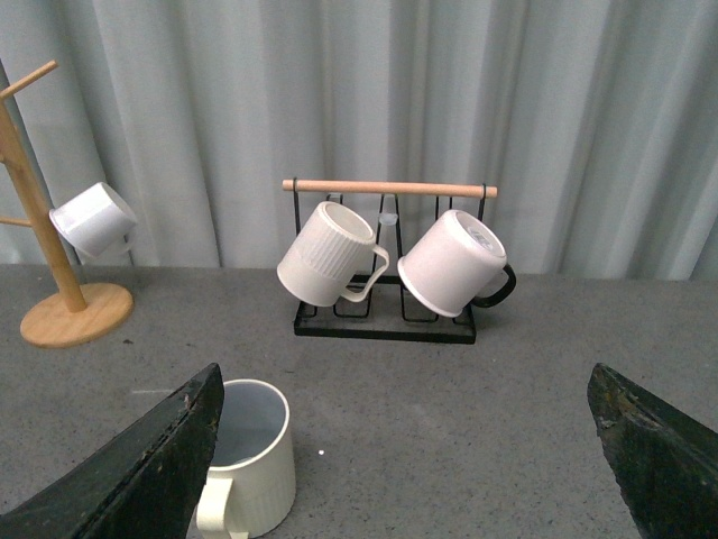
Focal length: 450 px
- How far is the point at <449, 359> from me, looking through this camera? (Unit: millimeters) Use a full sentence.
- The camera is separated from the point at <449, 359> by 524 mm.
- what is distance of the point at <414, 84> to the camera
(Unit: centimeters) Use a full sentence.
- From the lens, the point at <414, 84> is about 59.9 cm away.
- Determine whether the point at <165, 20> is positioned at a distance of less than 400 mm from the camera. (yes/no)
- No
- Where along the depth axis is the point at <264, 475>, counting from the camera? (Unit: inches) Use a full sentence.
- The estimated depth of the point at <264, 475> from the camera is 12.5 in.
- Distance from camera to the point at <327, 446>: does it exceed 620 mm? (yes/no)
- No
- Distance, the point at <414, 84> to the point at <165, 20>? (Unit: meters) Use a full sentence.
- The point at <165, 20> lies at a distance from the point at <414, 84> of about 0.317 m.
